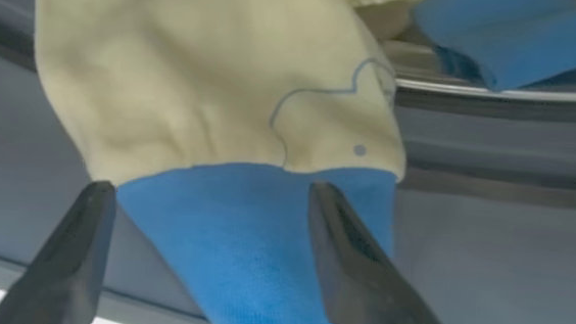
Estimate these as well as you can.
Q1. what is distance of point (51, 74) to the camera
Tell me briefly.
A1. Somewhere near 131 millimetres.

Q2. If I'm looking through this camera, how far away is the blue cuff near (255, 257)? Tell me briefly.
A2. It's about 130 millimetres away.

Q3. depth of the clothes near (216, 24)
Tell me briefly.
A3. Roughly 151 millimetres.

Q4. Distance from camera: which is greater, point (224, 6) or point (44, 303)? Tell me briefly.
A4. That's point (224, 6).

